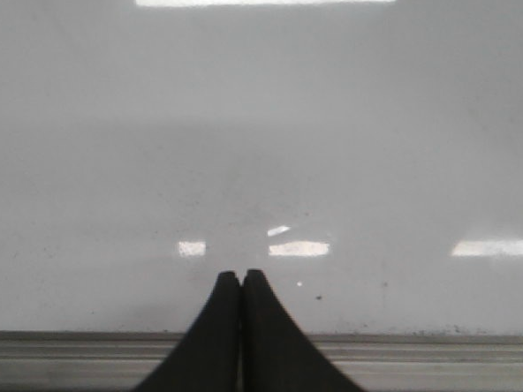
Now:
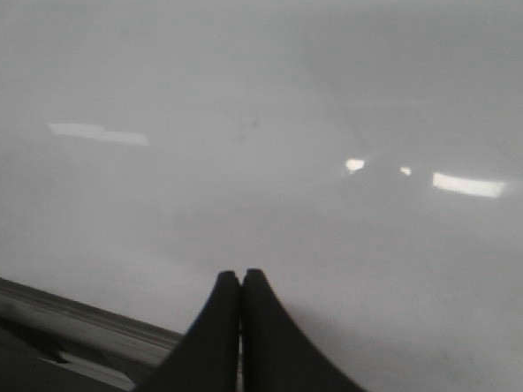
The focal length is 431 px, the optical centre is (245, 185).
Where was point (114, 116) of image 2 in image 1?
out of view
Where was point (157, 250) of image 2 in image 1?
out of view
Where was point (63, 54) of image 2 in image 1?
out of view
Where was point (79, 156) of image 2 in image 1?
out of view
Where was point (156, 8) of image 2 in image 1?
out of view
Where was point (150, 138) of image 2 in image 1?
out of view
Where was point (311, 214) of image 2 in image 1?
[28, 129]
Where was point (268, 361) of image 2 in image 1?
on the gripper
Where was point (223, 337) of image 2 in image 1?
on the gripper
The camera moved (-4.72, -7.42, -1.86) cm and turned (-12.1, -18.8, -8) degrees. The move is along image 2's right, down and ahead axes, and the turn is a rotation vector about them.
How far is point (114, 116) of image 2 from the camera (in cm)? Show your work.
In image 1: out of view, so can't triangulate
Depth by eye: about 21.9 cm
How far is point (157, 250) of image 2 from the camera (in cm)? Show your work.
In image 1: out of view, so can't triangulate
Depth by eye: about 20.9 cm
